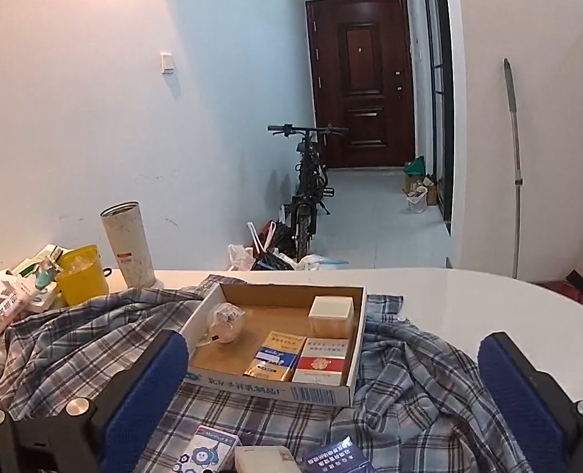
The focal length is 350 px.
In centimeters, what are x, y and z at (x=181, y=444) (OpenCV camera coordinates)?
(-12.9, 23.0, 32.3)

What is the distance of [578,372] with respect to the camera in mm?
302

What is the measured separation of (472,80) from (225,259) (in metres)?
1.552

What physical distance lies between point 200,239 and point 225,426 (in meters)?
1.391

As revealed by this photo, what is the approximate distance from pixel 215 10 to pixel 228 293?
1777 mm

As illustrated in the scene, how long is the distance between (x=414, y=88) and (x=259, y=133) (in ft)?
7.481

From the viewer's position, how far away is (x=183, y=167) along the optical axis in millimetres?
1517

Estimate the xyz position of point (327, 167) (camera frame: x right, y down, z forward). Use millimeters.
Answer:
(455, -874, 4332)

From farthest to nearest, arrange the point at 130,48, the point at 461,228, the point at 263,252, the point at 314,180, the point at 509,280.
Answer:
1. the point at 314,180
2. the point at 263,252
3. the point at 461,228
4. the point at 130,48
5. the point at 509,280

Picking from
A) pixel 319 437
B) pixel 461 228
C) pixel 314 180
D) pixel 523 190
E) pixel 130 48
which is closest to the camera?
pixel 319 437

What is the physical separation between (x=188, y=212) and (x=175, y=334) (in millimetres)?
1542

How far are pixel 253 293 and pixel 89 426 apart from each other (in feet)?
1.577

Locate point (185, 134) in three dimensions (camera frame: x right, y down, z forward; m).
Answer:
(-0.503, -0.469, 1.517)

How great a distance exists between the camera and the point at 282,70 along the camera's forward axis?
2.868 m

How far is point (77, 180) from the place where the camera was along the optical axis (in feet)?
3.043

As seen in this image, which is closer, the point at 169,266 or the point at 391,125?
the point at 169,266

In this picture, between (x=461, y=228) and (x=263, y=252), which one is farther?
(x=263, y=252)

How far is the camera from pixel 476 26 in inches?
43.83

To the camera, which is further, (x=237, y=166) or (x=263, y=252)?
(x=237, y=166)

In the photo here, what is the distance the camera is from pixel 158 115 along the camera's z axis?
131.4 centimetres

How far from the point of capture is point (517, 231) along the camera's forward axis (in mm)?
1361

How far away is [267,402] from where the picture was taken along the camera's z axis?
0.373 m

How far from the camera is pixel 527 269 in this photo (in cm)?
145.8
